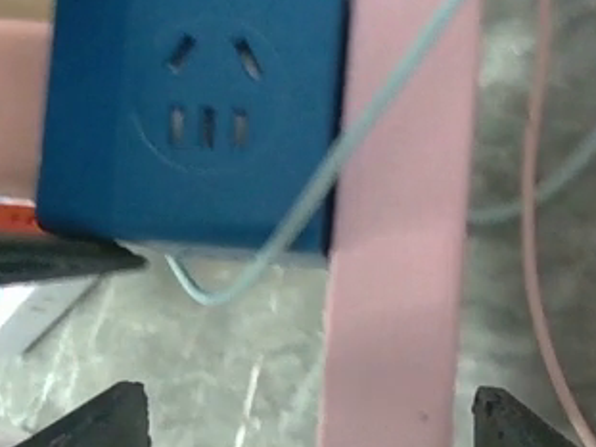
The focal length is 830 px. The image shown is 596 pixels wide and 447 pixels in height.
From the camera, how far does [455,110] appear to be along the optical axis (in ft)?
0.552

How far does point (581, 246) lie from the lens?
0.206 m

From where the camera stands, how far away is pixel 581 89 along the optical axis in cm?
21.6

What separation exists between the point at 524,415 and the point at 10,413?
1.409 ft

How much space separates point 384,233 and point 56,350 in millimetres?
328

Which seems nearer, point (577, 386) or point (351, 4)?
point (351, 4)

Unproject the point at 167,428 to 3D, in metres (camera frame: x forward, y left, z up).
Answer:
(0.347, 0.055, -0.087)

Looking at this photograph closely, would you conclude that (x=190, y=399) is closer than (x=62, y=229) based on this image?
No

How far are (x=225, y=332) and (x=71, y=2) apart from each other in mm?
175

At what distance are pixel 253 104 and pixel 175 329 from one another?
0.206 meters

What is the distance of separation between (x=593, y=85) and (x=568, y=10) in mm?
24

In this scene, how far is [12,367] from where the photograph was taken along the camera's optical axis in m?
0.499

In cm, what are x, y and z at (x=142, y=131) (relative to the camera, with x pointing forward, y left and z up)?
(16.9, 3.1, 1.8)

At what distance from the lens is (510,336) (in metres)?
0.218

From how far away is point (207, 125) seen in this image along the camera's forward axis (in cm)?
16.9

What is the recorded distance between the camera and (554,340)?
0.678ft

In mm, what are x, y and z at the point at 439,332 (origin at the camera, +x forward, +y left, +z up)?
(163, -28, -22)

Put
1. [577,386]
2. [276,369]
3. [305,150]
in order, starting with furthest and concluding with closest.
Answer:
[276,369]
[577,386]
[305,150]

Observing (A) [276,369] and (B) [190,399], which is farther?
(B) [190,399]

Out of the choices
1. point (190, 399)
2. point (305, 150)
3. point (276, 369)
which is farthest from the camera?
point (190, 399)

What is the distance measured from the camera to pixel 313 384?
27.8cm

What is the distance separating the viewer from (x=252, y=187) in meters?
0.165

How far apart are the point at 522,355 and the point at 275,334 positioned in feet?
0.360
